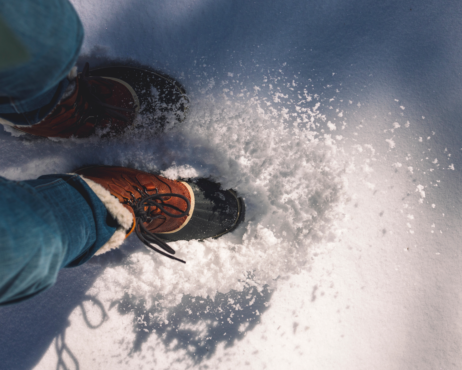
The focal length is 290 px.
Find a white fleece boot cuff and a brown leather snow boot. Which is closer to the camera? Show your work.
White fleece boot cuff: at (115, 214), depth ≈ 37.7 cm
Brown leather snow boot: at (90, 110), depth ≈ 48.5 cm
Comparison: 37.7 < 48.5
Closer: white fleece boot cuff
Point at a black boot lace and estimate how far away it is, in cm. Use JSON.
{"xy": [148, 217], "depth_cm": 46.2}
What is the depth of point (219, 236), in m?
0.556
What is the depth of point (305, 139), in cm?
54.0
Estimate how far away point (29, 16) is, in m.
0.280
